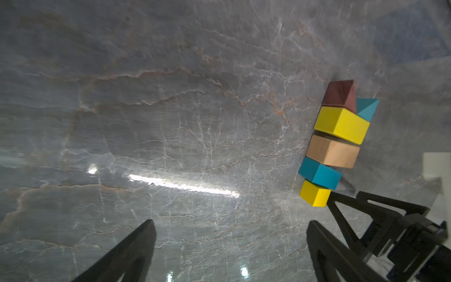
[INFO] horizontal and vertical end effector correction for the yellow brick at (337, 121) (meters): 0.126 to the right, 0.022 up
[INFO] fingers to the yellow brick at (337, 121) forward along the tool axis (meters): 0.111
